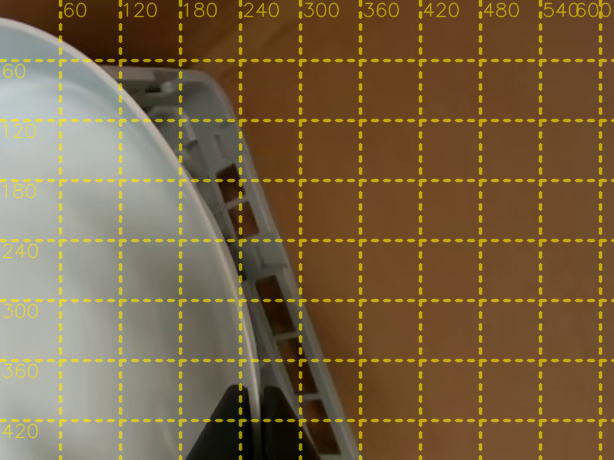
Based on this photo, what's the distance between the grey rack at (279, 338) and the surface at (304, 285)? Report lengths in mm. 61 millimetres
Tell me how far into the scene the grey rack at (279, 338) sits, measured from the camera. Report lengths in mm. 389 millimetres
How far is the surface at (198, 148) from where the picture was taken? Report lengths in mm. 383 millimetres
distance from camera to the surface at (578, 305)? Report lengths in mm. 333 millimetres
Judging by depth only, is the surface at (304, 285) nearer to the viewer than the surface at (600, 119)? nope
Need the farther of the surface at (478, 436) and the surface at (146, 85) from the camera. the surface at (478, 436)
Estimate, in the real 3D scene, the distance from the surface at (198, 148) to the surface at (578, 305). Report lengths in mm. 294 millimetres
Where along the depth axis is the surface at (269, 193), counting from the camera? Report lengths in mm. 440 millimetres
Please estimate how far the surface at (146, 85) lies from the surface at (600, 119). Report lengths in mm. 295 millimetres
